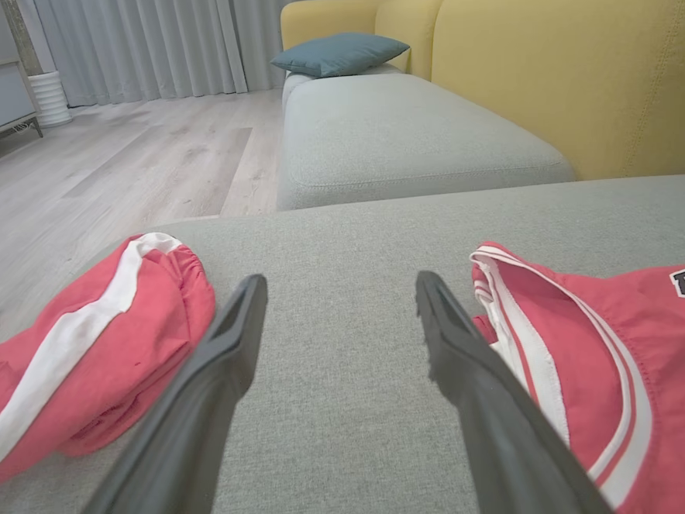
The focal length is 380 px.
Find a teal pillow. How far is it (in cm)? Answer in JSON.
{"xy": [344, 53], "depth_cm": 161.3}
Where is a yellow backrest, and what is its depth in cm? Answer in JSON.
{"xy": [634, 53], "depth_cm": 59.7}
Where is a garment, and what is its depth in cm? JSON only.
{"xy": [675, 377], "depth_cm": 21.1}
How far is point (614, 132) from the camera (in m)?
0.660
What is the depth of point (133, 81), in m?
3.415
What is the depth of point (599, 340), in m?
0.228
